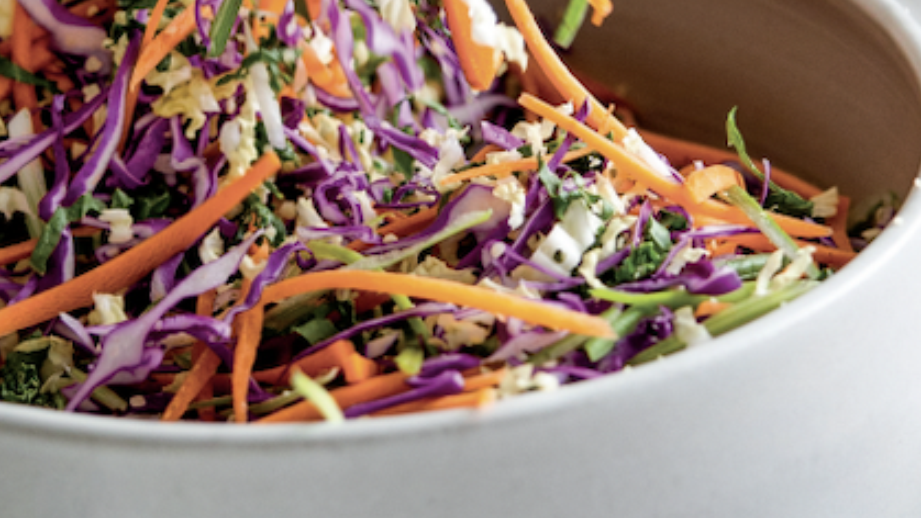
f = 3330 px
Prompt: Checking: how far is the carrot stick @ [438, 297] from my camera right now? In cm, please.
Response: 62.9 centimetres

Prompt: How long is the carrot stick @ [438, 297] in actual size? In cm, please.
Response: 6.5 centimetres

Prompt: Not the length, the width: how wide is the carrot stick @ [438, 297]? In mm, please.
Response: 4 millimetres

